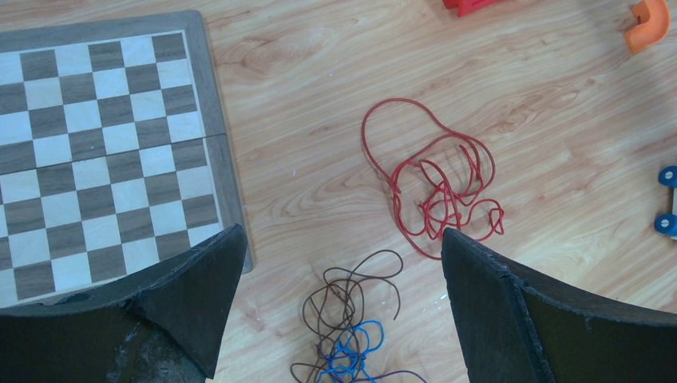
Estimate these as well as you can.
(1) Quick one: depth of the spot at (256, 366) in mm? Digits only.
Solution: 352
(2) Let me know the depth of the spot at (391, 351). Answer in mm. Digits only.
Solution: 374
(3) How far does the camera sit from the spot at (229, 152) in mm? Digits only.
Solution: 354
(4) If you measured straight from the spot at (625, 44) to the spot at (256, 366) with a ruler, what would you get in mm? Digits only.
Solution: 630
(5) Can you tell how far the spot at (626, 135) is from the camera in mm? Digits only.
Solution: 456
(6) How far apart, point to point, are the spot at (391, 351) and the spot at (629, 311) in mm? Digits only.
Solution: 339
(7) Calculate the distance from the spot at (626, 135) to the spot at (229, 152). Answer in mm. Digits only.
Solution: 506
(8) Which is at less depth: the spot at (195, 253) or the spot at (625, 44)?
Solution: spot at (195, 253)
